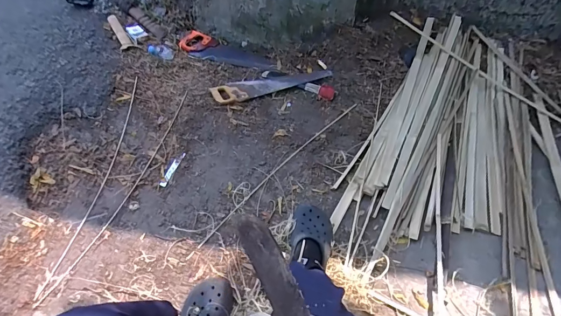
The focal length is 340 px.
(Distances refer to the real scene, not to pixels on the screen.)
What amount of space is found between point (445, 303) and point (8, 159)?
139.8cm

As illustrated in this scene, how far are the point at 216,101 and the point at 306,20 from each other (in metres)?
0.573

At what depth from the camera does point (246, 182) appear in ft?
3.768

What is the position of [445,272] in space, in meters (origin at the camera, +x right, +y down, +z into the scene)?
(0.460, 0.318, 0.937)

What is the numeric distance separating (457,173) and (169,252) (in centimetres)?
97.5

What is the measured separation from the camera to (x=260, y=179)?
116.8cm

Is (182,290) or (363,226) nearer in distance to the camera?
(182,290)

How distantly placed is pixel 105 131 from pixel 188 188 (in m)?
0.423

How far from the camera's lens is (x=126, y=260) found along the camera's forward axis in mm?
953

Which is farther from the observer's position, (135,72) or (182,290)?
(135,72)

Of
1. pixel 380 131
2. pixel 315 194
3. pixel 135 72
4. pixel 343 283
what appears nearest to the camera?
pixel 343 283

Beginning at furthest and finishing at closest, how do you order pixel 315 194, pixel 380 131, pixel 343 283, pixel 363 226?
pixel 380 131, pixel 315 194, pixel 363 226, pixel 343 283

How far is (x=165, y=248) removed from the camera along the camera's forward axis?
0.980 m

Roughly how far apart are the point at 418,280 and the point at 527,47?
1.405m

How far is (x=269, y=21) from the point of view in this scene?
61.96 inches

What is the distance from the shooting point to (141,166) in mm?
1177

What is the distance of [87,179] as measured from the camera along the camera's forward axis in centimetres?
113.5

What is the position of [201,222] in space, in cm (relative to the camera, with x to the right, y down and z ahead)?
(-24.6, 20.2, 104.7)

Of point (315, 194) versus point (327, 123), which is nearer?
point (315, 194)

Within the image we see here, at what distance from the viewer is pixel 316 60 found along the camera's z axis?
1.536 meters

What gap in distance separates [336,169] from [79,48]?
1219mm

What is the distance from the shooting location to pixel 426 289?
0.933 m

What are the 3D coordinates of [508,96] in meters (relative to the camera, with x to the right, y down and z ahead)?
(0.984, -0.264, 1.449)
